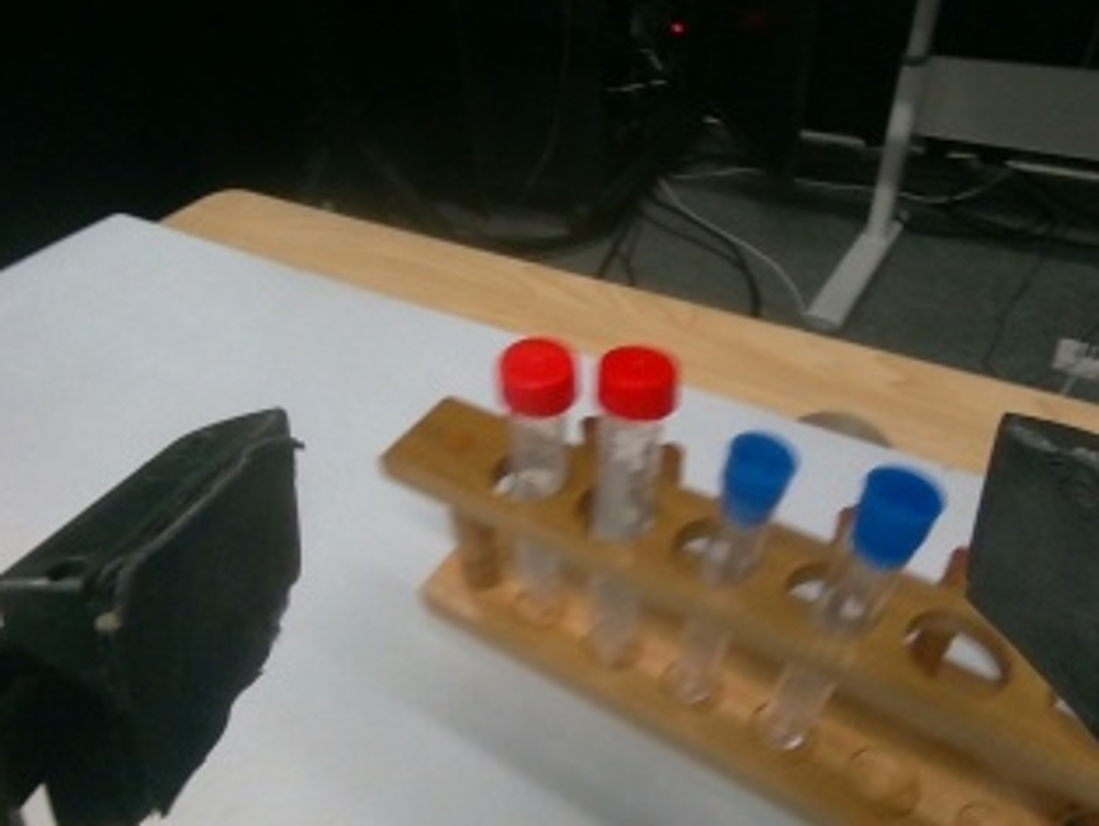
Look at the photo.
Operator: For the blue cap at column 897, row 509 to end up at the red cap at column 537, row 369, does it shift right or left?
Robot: left
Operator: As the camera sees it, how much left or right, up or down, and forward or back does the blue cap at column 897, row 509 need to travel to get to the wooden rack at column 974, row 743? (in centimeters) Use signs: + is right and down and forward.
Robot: 2.2, 5.3, 0.9
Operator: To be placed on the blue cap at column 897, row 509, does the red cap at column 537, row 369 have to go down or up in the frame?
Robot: down
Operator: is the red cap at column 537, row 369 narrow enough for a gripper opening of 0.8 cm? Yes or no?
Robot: no
